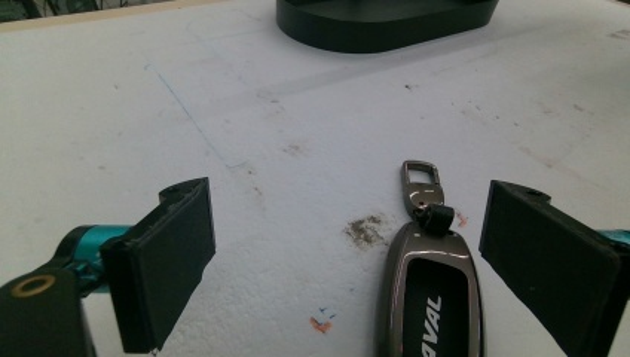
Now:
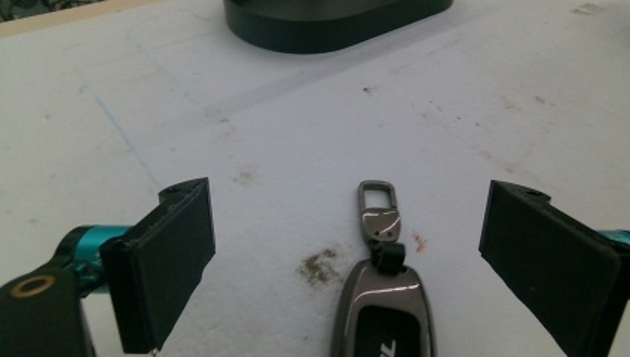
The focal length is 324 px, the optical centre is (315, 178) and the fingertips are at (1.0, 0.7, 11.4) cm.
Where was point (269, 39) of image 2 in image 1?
[316, 37]
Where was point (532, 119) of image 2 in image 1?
[571, 124]
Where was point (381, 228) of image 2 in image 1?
[425, 199]
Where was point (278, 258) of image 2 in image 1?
[325, 219]
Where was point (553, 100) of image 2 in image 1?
[592, 109]
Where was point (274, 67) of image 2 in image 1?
[320, 61]
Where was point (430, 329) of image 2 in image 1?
[477, 287]
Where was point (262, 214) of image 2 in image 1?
[310, 181]
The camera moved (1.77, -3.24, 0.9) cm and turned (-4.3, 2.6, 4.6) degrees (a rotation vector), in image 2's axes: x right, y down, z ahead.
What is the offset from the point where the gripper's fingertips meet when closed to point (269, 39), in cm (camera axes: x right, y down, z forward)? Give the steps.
In image 1: (316, 37)
Lens distortion: small
With the camera's turn undone = (316, 37) rotated by (4.3, -2.6, -4.6) degrees = (288, 8)
Disparity in y = 8 - 39 = -31 px
Pixels from centre = 8 - 178 = -170 px
Depth = (focal length · move down - pixels from centre · move ahead) / disparity = (324 · (-3.24) - (-170) · 0.9) / (-31) = (-1049.76 - (-153)) / (-31) = -896.76 / (-31) = 28.9 cm
Right of the camera = (x - centre x) · depth / focal length = (269 - 315) · 28.9 / 324 = -4.1 cm
Down from the camera = (y - centre y) · depth / focal length = (39 - 178) · 28.9 / 324 = -12.4 cm
Offset = (right, down, depth) - fingertips = (-4.1, -12.4, 28.9) - (1.0, 0.7, 11.4) = (-5.1, -13.1, 17.5) cm
Between the fingers? no
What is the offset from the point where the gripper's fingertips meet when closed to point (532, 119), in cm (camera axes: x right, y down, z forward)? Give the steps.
In image 1: (571, 124)
Lens distortion: small
With the camera's turn undone = (571, 124) rotated by (4.3, -2.6, -4.6) degrees = (546, 81)
Disparity in y = 81 - 119 = -38 px
Pixels from centre = 81 - 178 = -97 px
Depth = (focal length · move down - pixels from centre · move ahead) / disparity = (324 · (-3.24) - (-97) · 0.9) / (-38) = (-1049.76 - (-87.3)) / (-38) = -962.46 / (-38) = 25.3 cm
Right of the camera ≈ 17.2 cm
Down from the camera ≈ -4.7 cm
Offset = (right, down, depth) - fingertips = (17.2, -4.7, 25.3) - (1.0, 0.7, 11.4) = (16.2, -5.4, 13.9) cm
Between the fingers? no
